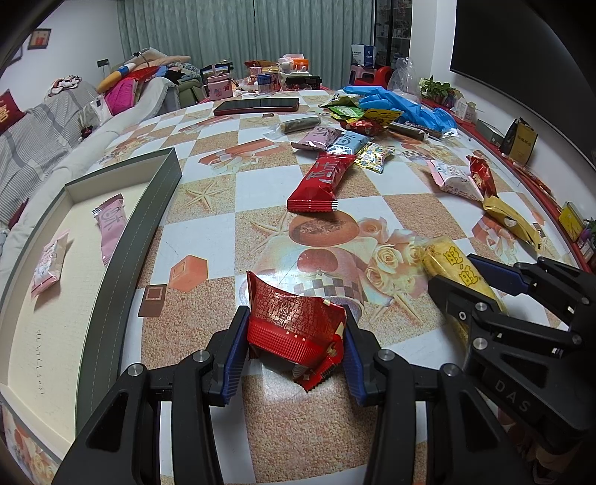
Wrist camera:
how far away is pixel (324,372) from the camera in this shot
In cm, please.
9.8
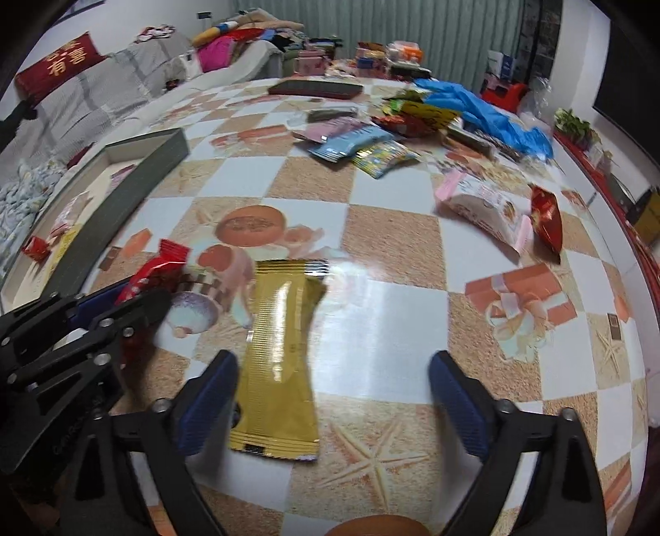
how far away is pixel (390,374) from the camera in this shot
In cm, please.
11.2
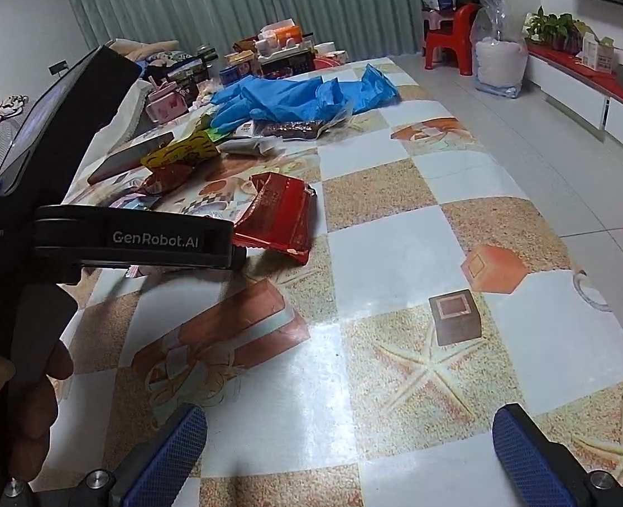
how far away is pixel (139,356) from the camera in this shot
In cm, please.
17.0
